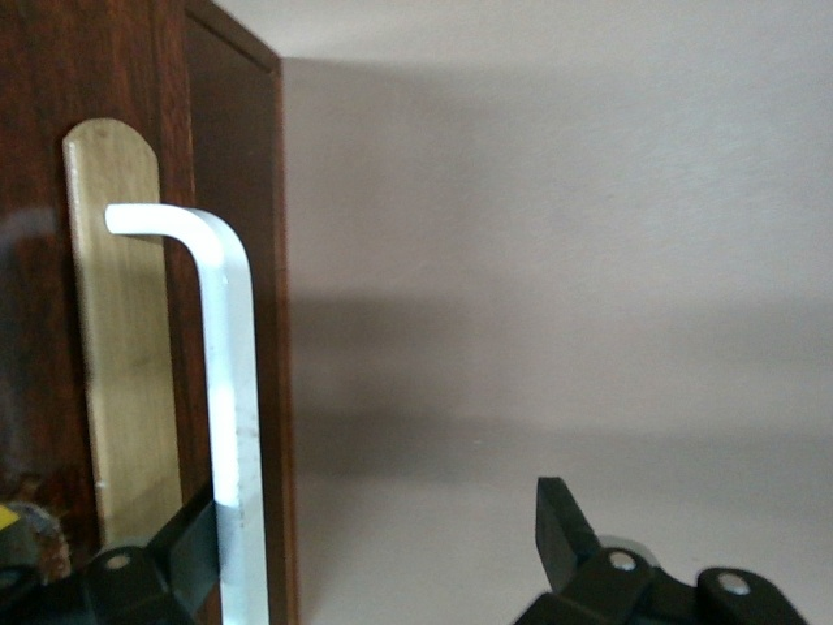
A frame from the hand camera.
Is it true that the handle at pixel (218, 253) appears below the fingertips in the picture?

No.

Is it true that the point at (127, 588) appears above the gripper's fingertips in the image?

No.

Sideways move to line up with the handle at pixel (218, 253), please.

Something like 0.039m left.

